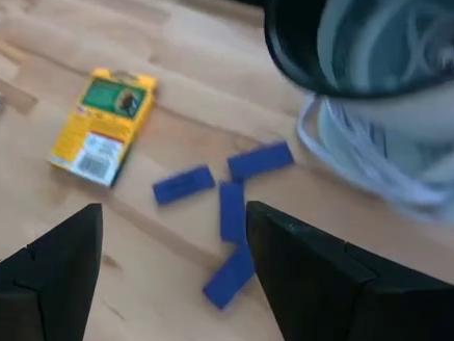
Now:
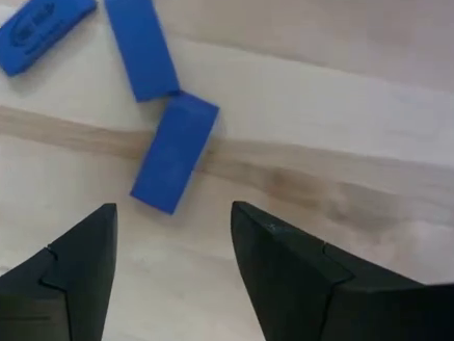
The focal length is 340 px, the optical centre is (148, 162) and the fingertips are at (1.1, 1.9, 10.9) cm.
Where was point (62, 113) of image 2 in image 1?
[178, 232]
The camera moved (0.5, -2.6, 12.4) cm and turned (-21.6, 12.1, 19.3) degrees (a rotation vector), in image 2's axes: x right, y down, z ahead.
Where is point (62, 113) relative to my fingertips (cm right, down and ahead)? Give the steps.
In image 1: (178, 232)
Lens distortion: small
With the camera's turn undone = (178, 232) rotated by (21.6, -12.1, -19.3) degrees = (106, 103)
Shift in x = 106 - 62 = 44 px
Pixels from centre = 106 - 148 = -42 px
Depth = (focal length * move right - pixels from centre * move ahead) / shift = (340 * 0.5 - (-42) * 12.4) / 44 = (170 - (-520.8)) / 44 = 690.8 / 44 = 15.7 cm
Right of the camera = (x - centre x) * depth / focal length = (62 - 148) * 15.7 / 340 = -4.0 cm
Down from the camera = (y - centre y) * depth / focal length = (113 - 162) * 15.7 / 340 = -2.3 cm
From the fingertips = (right, down, depth) - fingertips = (-4.0, -2.3, 15.7) - (1.1, 1.9, 10.9) = (-5.1, -4.2, 4.8) cm
Would the fingertips close on that exact spot? no
